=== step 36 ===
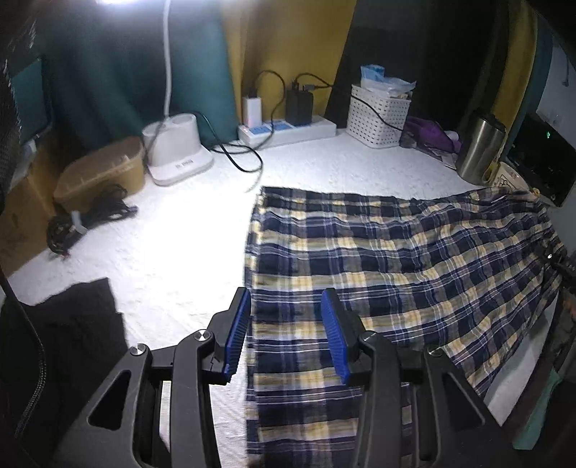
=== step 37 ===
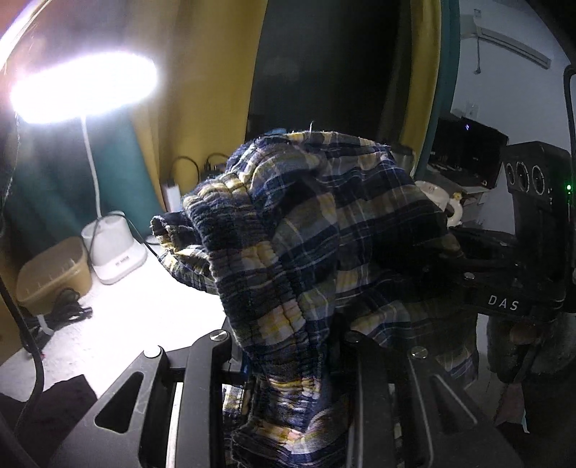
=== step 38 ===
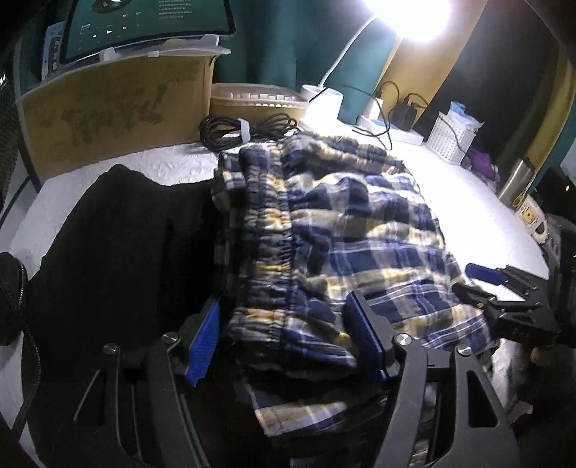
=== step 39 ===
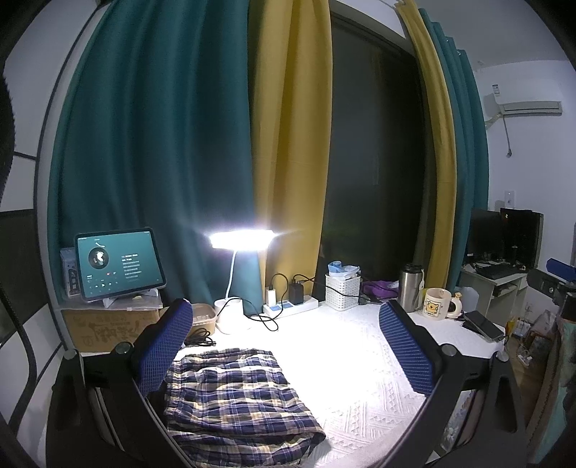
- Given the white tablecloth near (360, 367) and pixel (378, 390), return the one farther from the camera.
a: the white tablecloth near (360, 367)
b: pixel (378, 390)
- a: the white tablecloth near (360, 367)
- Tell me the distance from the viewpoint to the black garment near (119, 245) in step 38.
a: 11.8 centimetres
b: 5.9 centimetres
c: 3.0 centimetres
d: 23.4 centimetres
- a: 11.8 centimetres
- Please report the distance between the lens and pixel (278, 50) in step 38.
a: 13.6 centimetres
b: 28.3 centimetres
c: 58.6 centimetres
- b: 28.3 centimetres
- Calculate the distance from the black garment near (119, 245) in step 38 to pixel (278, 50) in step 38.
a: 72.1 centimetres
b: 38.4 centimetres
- b: 38.4 centimetres
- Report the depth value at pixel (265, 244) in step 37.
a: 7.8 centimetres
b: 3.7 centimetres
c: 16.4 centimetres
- a: 7.8 centimetres
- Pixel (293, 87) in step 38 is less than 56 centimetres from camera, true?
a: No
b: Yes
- b: Yes
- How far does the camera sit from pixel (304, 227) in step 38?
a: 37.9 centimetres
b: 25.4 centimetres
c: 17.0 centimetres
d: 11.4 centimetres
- d: 11.4 centimetres
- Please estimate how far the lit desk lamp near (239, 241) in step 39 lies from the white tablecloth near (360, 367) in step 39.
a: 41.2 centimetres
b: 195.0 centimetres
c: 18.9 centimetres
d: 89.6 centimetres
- a: 41.2 centimetres
